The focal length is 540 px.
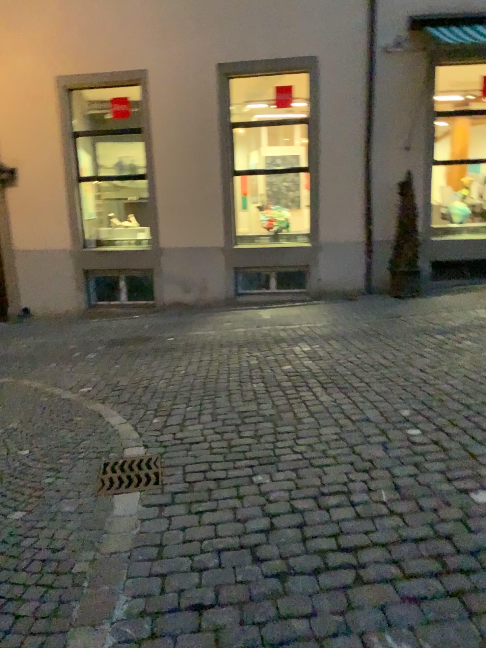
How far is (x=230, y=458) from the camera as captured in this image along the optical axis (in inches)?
137

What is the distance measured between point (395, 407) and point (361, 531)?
6.00 ft

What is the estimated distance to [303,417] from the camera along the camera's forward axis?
4.17 meters

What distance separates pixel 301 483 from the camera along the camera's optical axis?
10.0ft

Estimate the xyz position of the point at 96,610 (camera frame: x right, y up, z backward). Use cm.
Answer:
(-57, -115, -211)

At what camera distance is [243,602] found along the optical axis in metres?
2.09

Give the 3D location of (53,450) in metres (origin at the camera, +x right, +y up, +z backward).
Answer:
(-1.32, -0.93, -3.74)

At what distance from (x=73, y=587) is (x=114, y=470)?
115cm

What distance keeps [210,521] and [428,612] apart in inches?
44.4

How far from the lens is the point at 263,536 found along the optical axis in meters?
2.53

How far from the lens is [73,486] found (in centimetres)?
318

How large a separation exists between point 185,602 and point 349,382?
3.10m

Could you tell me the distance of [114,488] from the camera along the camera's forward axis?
312 cm

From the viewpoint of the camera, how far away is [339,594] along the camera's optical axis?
2086mm

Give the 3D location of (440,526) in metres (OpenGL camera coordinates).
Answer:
(0.92, -0.98, -2.49)

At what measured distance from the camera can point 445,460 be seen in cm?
317

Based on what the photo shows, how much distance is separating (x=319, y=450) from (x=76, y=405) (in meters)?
2.36
